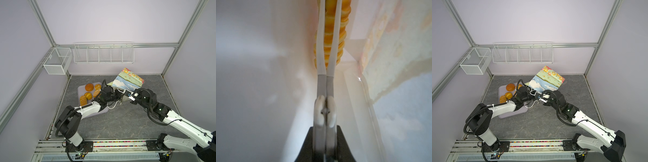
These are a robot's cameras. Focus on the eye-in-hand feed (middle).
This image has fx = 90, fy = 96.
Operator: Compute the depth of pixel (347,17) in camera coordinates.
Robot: 13.2 cm
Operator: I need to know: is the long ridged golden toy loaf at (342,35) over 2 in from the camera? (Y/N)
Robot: Y
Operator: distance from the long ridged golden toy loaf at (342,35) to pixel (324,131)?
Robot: 12.2 cm
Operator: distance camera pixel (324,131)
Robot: 6.9 cm
